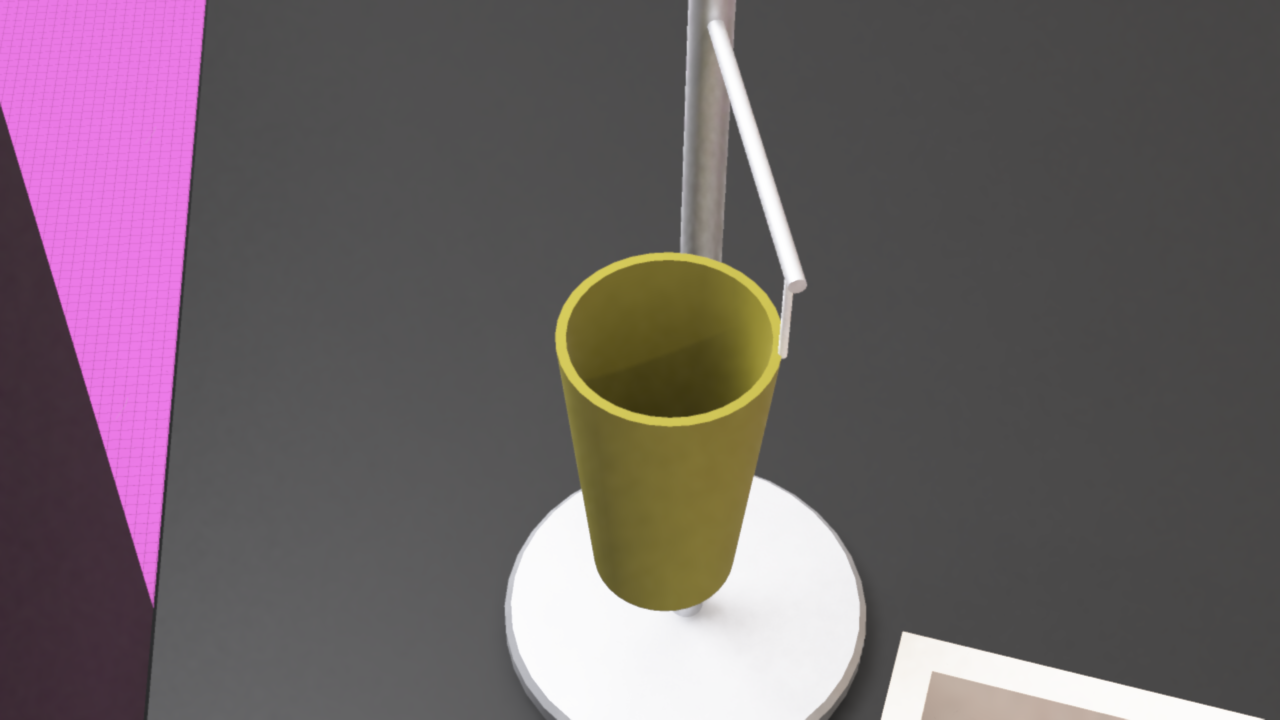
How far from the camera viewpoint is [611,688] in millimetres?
875

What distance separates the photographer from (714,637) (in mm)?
891

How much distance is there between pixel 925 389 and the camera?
0.995m

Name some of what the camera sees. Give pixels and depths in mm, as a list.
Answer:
- cup (663, 467): 608 mm

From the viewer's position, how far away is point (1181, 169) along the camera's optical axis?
1.089 meters

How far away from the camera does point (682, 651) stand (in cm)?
88.6

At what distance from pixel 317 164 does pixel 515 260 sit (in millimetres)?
122

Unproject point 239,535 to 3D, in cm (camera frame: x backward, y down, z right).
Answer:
(-93.9, 7.7, -17.6)

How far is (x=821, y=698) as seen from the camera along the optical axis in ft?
2.862

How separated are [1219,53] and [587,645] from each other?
50.8cm

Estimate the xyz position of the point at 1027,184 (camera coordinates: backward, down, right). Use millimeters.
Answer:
(-1082, -89, 196)

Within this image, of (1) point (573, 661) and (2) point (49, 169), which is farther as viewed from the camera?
(2) point (49, 169)

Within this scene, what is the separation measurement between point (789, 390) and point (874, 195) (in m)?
0.136

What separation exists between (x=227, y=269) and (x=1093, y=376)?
0.419m

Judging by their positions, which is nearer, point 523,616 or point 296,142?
point 523,616

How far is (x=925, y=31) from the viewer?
115.5 centimetres

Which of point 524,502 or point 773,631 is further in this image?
point 524,502

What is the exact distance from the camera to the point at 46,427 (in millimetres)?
1580
